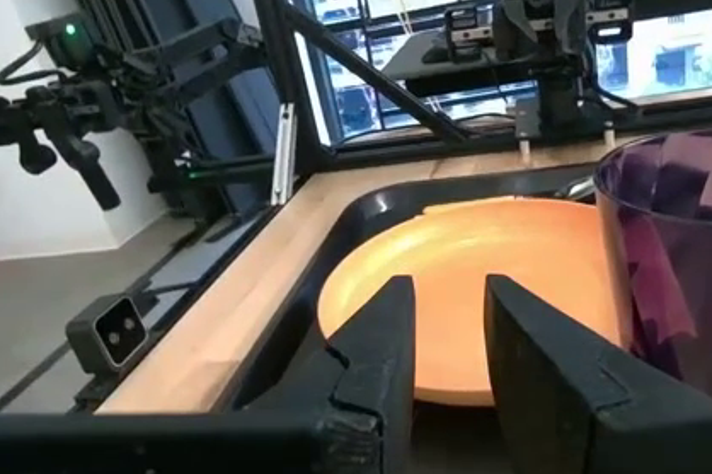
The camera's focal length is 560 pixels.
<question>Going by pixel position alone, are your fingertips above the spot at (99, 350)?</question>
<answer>Yep</answer>
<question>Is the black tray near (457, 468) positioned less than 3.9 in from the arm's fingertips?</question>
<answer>Nope</answer>
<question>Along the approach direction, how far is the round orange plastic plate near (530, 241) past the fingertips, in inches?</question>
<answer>13.5</answer>
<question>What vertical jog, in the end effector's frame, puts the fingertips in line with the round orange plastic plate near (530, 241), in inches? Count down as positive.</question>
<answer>5.7</answer>
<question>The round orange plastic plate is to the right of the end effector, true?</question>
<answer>Yep</answer>
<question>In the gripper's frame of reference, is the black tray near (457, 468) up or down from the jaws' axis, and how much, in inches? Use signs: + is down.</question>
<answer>7.0</answer>
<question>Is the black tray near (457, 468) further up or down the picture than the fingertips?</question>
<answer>Down</answer>
